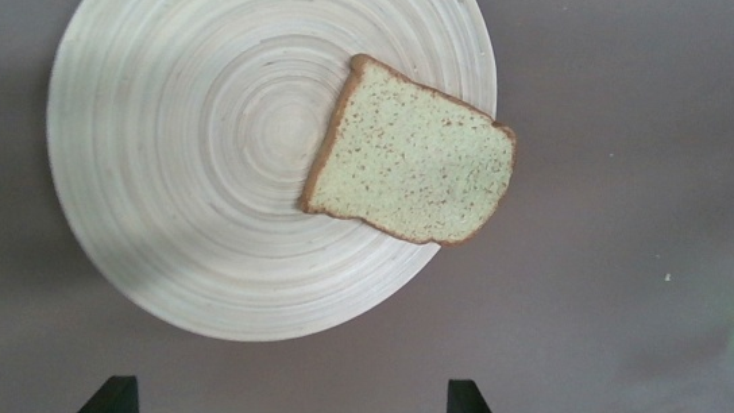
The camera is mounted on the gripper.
If this photo were printed mirror-reversed across a two-page spread, which page would the plate at x=208, y=45 be on, left or right?
Right.
Suppose the lens faces north horizontally: is the plate at x=208, y=45 more to the east or west of the image centre?
West.
